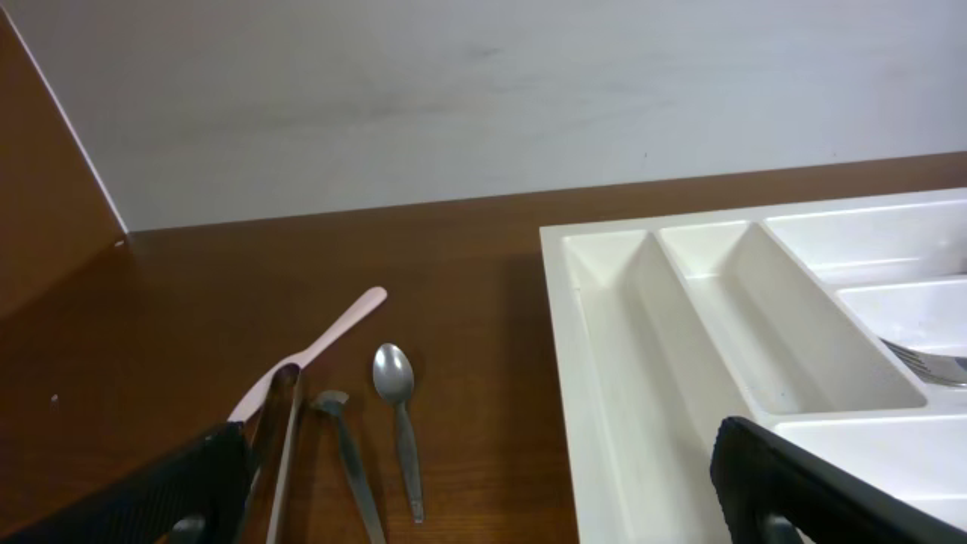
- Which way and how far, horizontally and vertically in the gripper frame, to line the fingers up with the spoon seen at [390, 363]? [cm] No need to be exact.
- To line the gripper up with the spoon seen at [390, 363] in its own frame, it should move 6cm left and 13cm down.
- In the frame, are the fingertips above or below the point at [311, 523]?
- The fingertips appear above the point at [311, 523] in the frame.
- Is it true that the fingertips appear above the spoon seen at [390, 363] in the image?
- No.
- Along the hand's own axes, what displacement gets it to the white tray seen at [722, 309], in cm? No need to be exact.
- It's 19cm right, 12cm down and 26cm forward in the gripper's frame.
